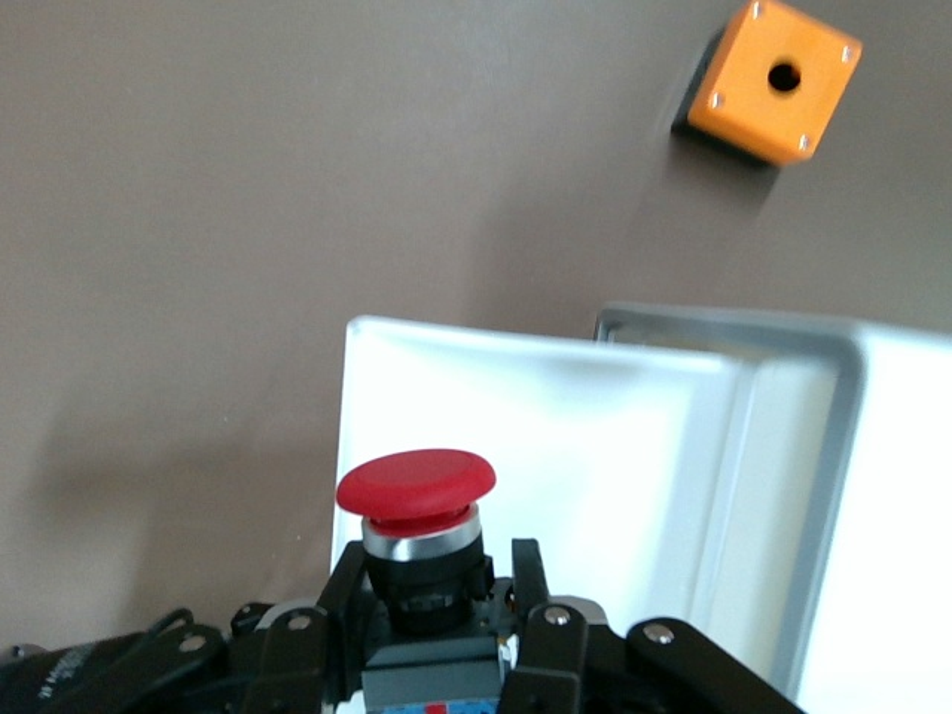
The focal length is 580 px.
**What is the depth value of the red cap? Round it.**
14 cm.

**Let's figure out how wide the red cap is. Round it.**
4 cm.

